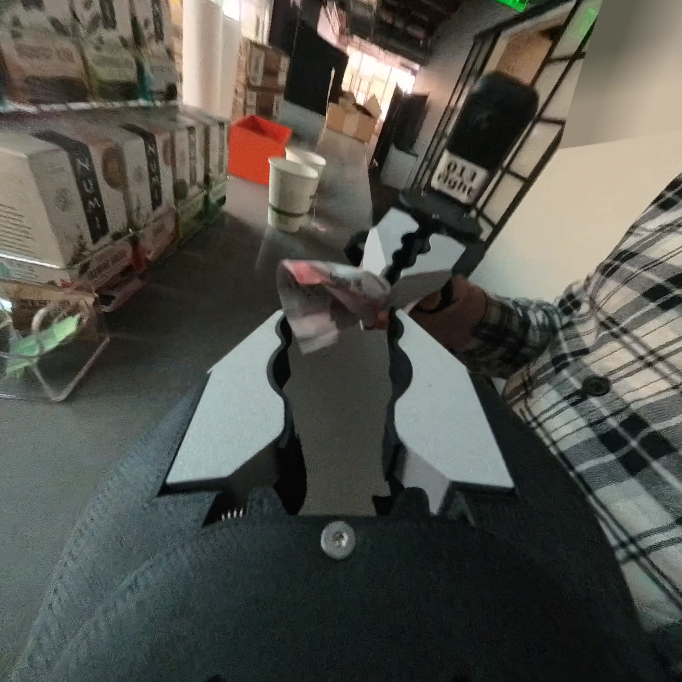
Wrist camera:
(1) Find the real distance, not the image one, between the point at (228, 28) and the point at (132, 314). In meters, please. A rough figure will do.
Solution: 0.92 meters
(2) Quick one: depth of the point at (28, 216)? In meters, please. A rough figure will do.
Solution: 0.20 meters
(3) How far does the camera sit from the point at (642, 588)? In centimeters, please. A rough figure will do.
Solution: 12 centimeters
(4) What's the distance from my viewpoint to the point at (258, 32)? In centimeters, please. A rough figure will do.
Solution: 388 centimeters
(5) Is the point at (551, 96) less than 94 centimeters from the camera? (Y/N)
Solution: N
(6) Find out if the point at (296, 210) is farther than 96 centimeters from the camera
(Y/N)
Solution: N
